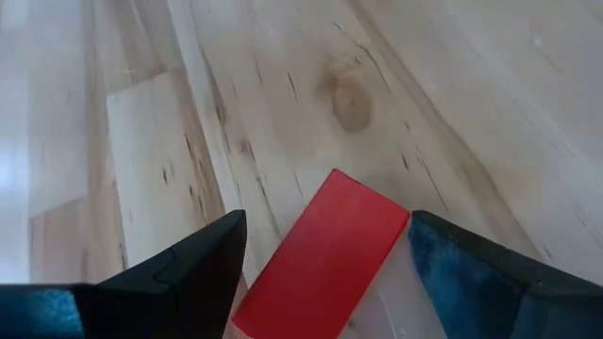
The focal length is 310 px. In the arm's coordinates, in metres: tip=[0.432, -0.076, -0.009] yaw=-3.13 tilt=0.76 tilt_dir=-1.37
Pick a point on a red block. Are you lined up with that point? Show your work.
Red block: pixel (324, 259)
Going straight down, the gripper lands at: (331, 225)
Offset right in the image: about -0.002 m
Offset up in the image: about -0.013 m
Image right, in the arm's axes = (cos(yaw), sin(yaw)) = (cos(-3.13), sin(-3.13)) = (-1.000, -0.012)
Image up, in the arm's axes = (-sin(yaw), cos(yaw)) = (0.012, -1.000)
Move = offset right * image right + offset up * image up = -0.002 * (-1.000, -0.012) + (-0.013) * (0.012, -1.000) = (0.002, 0.013) m
Target = tip + move = (0.432, -0.076) + (0.002, 0.013) = (0.434, -0.063) m
Length of the move = sqrt(0.002^2 + 0.013^2) = 0.013 m
Lined up (within 0.02 m)? 0.013 < 0.02, so yes
